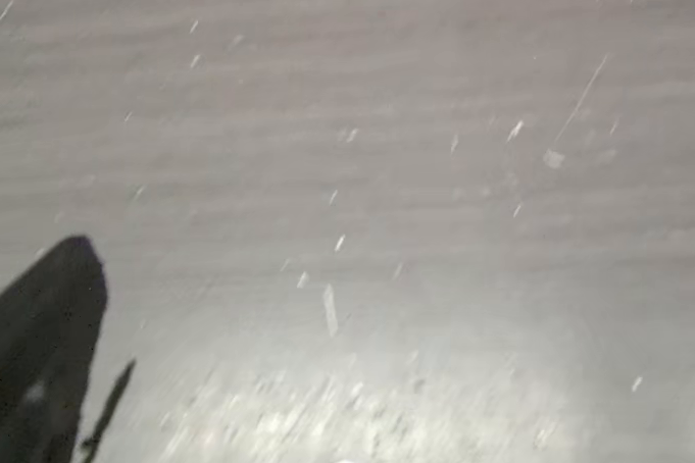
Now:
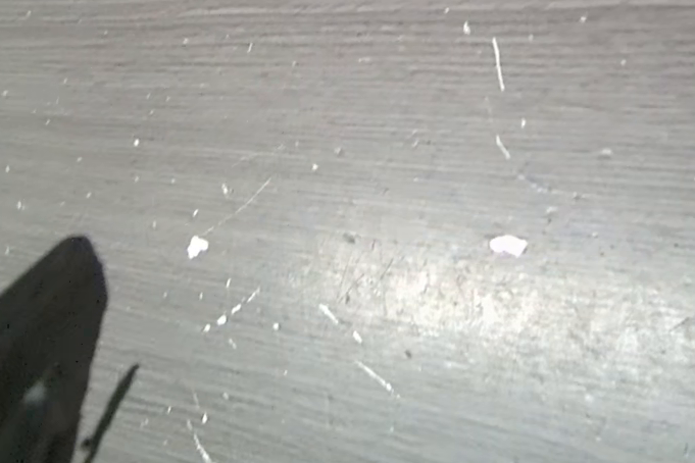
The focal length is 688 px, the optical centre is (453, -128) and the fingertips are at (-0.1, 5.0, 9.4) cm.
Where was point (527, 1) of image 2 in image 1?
[354, 252]
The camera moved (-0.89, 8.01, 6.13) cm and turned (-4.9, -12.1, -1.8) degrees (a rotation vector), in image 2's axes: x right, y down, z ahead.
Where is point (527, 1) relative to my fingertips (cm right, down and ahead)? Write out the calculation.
Same point in image 1: (354, 252)
Lens distortion: small, but non-square pixels can throw off triangulation
Depth by eye ≈ 23.7 cm
Right of the camera ≈ 2.5 cm
Down from the camera ≈ 4.2 cm
From the fingertips = (right, down, depth) - fingertips = (2.5, 4.2, 23.7) - (-0.1, 5.0, 9.4) = (2.6, -0.8, 14.3) cm
If I closed now, would that point be between the fingertips? no
